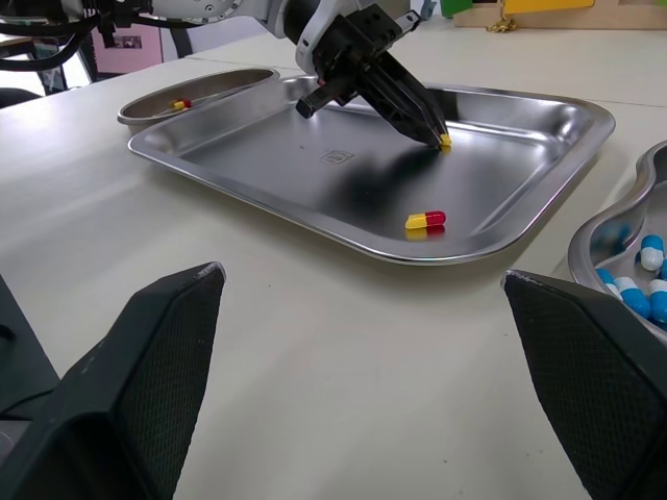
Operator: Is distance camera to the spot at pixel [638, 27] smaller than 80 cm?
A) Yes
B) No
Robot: A
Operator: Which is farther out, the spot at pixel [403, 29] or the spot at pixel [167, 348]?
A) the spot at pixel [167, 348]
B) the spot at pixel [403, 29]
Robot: B
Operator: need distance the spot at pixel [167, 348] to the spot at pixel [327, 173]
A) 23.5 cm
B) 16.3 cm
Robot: A
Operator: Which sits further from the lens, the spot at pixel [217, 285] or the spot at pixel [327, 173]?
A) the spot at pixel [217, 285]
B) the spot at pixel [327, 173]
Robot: B
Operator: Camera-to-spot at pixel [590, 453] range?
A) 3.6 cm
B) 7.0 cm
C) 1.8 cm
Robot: B
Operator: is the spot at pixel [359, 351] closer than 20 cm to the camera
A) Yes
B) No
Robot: A
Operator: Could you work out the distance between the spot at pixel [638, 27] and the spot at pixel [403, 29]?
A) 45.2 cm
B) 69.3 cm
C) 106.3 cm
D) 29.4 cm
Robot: A
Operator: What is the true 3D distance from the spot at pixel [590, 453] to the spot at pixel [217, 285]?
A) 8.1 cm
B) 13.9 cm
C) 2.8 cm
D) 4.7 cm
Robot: A
